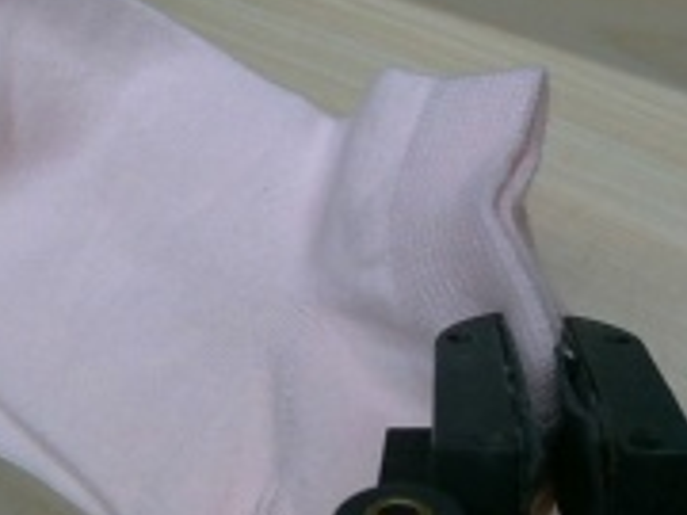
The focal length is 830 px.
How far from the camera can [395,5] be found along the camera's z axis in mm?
247

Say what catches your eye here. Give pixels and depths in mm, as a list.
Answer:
- sock (89,238): 164 mm

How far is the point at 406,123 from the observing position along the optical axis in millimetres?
120

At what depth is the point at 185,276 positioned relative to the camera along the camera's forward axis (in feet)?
0.474

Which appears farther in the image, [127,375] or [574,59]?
[574,59]

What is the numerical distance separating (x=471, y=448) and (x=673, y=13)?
0.186 meters

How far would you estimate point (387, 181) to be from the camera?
117 millimetres

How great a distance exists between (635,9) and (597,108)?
38 mm

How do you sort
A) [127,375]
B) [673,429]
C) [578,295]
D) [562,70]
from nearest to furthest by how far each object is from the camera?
[673,429]
[127,375]
[578,295]
[562,70]

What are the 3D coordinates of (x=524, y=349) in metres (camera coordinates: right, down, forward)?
(0.021, 0.011, 0.095)

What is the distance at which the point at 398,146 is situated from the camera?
118 millimetres

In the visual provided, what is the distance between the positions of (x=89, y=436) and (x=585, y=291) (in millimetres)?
105

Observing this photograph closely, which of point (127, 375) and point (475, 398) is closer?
point (475, 398)

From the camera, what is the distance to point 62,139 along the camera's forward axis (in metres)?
0.178

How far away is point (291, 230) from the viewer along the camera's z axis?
138mm

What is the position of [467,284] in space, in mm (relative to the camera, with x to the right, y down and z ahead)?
(16, 3, 102)

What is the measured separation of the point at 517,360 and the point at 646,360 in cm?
1.5

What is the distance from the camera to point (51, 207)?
0.567 ft
